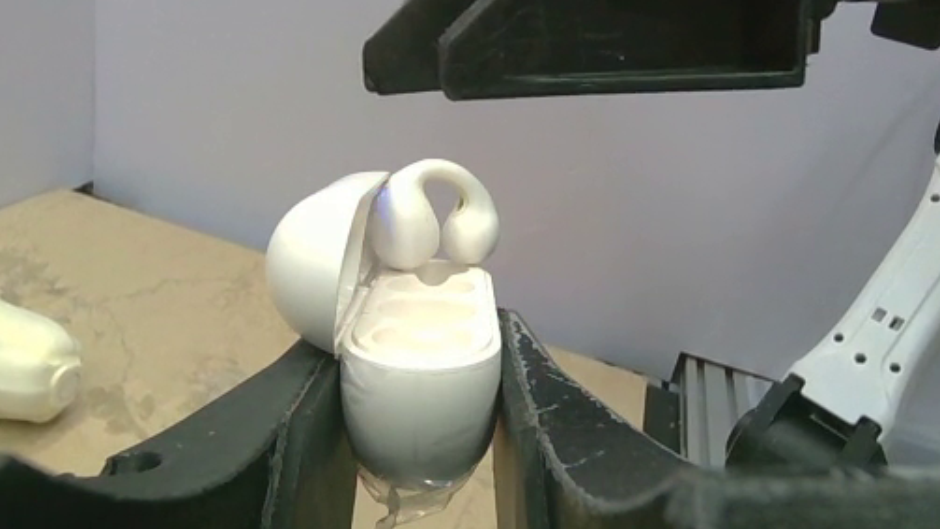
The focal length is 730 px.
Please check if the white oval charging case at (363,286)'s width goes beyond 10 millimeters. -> Yes.
